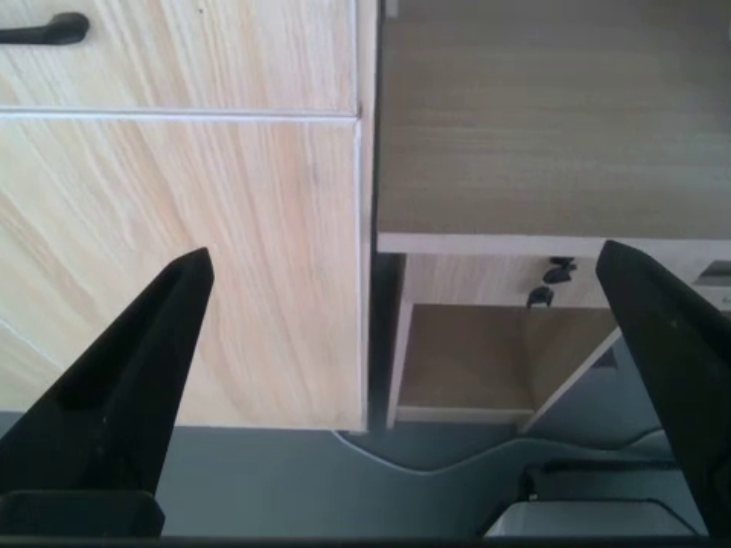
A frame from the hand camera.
**Question:** whats closer to the camera the surface at (277,405) or the surface at (130,215)
A) the surface at (130,215)
B) the surface at (277,405)
**Answer:** A

**Question:** The surface at (577,393) vs the surface at (696,242): how much deeper into the scene is the first?
A) 14.5 centimetres
B) 64.6 centimetres
C) 30.7 centimetres
**Answer:** B

**Question:** Let me know the depth of the surface at (274,166).
A) 20.5 centimetres
B) 37.4 centimetres
**Answer:** B

**Question:** Seen from the camera, which is farther off, the surface at (178,136) or the surface at (439,500)?
A) the surface at (439,500)
B) the surface at (178,136)
**Answer:** A

**Question:** Please give distance of the surface at (178,136) from the surface at (577,393).
A) 152.7 centimetres
B) 237.5 centimetres
C) 98.2 centimetres
**Answer:** C

